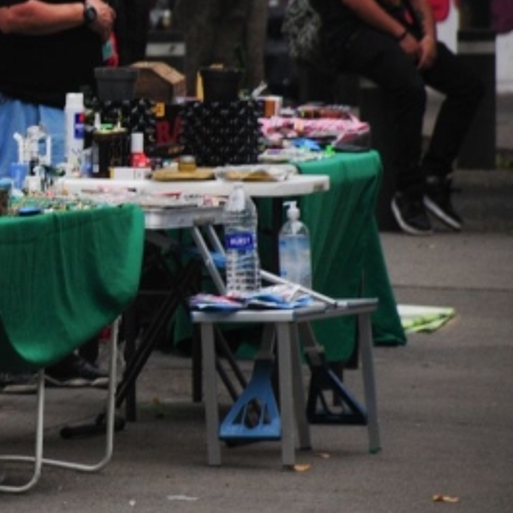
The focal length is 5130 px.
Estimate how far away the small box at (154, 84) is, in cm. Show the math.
Edges: (135, 81), (185, 81)
Physical size ≈ 16.8 cm
Size in the image = 185 - 135 = 50 px
Depth = focal length · physical size / size in the image = 5130 · 16.8 / 50 = 1723.7 cm
